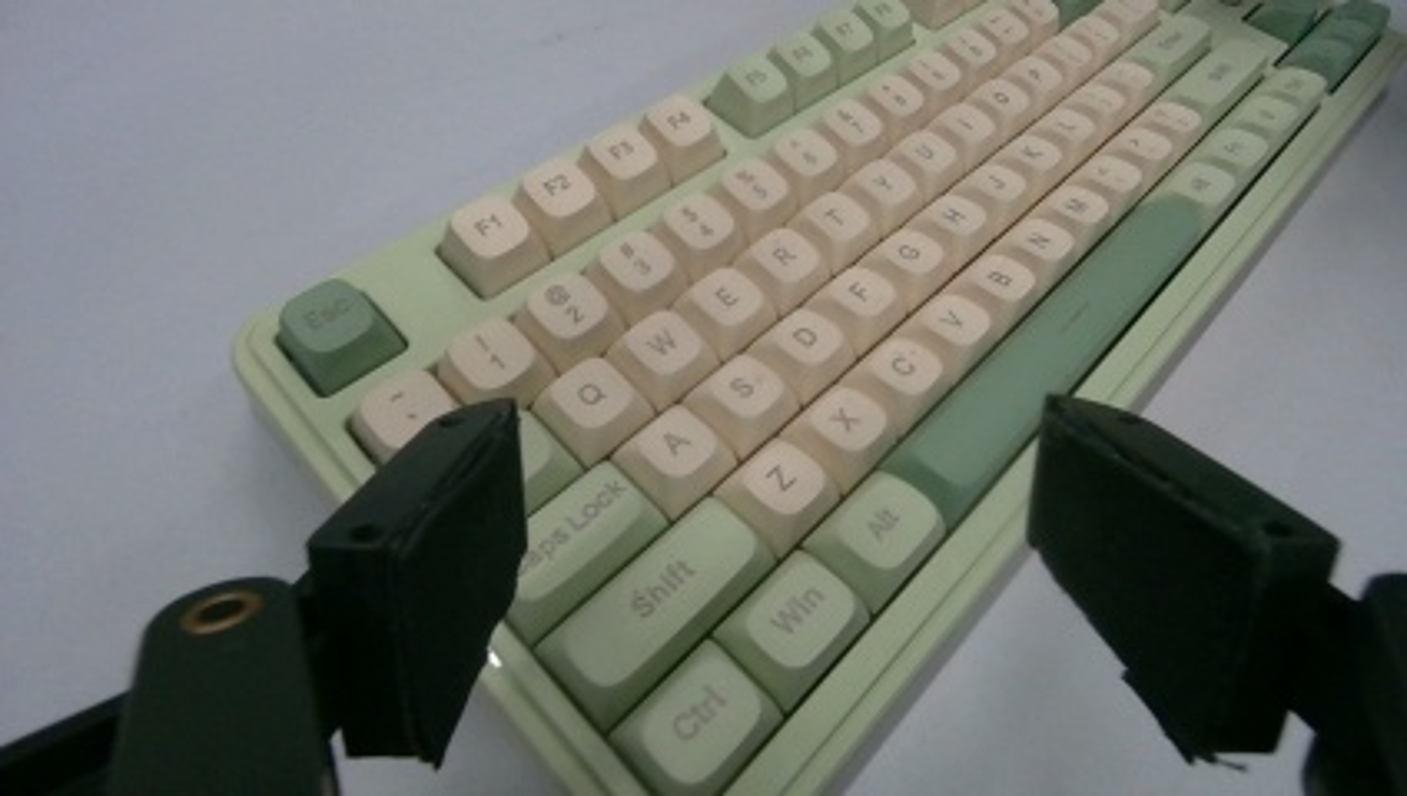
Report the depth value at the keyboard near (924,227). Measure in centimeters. Around 17.7 centimeters.
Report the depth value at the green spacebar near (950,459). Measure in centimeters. Around 14.1 centimeters.
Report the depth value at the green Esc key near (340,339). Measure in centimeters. Around 13.9 centimeters.
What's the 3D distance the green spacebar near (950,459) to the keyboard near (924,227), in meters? Around 0.065 meters.
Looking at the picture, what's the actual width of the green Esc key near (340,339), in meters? Around 0.018 meters.
